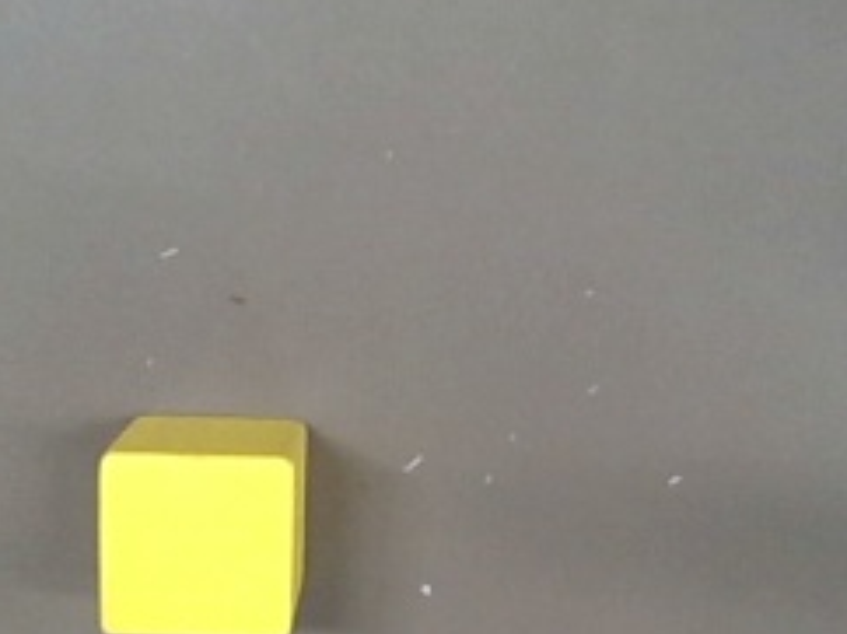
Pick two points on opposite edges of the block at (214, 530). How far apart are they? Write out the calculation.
Physical size ≈ 5.4 cm
Endpoints: (96, 530), (306, 530)
Size in pixels = 306 − 96 = 210 px
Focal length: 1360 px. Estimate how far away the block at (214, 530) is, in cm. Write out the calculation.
Depth = focal length × physical size ÷ size in pixels = 1360 × 5.4 ÷ 210 = 35.0 cm
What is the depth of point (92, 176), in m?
0.38
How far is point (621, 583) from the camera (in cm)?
39.2
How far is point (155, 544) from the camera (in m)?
0.35
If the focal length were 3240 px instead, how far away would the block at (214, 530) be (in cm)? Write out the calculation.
Depth = focal length × physical size ÷ size in pixels = 3240 × 5.4 ÷ 210 = 83.3 cm
